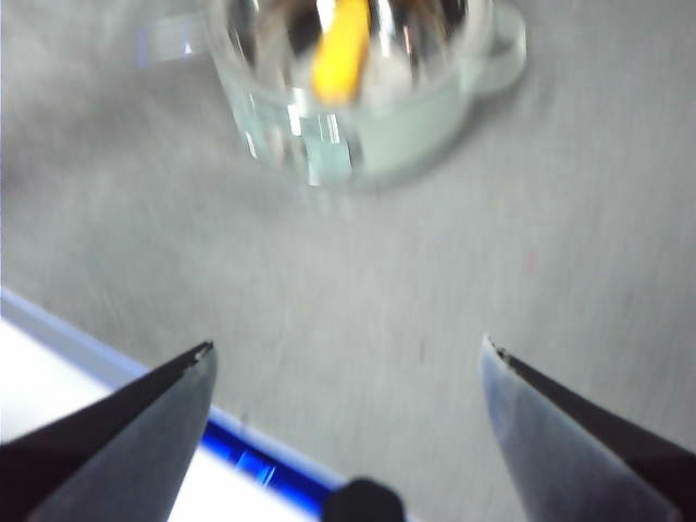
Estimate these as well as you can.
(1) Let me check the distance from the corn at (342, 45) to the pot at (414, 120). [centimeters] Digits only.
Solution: 12.5
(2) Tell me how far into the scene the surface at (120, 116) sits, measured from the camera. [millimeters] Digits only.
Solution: 525
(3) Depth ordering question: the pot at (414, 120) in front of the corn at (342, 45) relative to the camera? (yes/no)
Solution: Yes.
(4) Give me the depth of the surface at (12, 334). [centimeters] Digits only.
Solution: 45.0
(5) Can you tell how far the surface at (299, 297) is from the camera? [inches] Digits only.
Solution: 17.6
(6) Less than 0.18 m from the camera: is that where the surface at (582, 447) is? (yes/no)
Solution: Yes.
